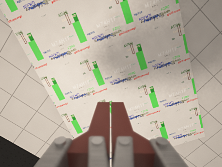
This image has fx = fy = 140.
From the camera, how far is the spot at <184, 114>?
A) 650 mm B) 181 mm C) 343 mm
B
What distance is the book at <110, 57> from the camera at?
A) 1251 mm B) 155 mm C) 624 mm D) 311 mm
B
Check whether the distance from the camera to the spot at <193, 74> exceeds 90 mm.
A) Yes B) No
A
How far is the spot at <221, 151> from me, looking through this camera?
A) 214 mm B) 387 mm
A
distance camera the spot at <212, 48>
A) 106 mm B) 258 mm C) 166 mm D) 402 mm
C
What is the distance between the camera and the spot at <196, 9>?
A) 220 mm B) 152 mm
B
